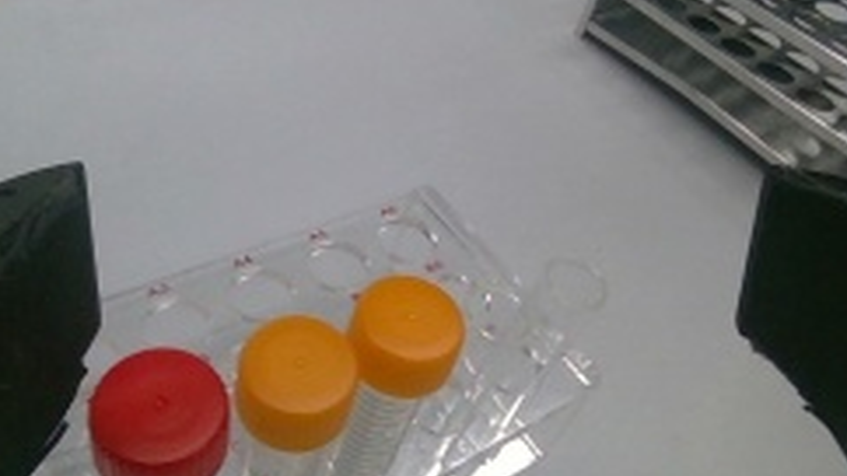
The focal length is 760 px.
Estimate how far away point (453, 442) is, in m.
0.18
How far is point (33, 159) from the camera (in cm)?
32.0
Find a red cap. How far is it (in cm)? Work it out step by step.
Position in the image: (155, 407)
Endpoints: (89, 427), (225, 427)
Apparent size = 225 - 89 = 136 px
Physical size ≈ 1.9 cm
Distance from the camera = focal length * physical size / apparent size = 760 * 1.9 / 136 = 10.6 cm
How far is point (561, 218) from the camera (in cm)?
34.4
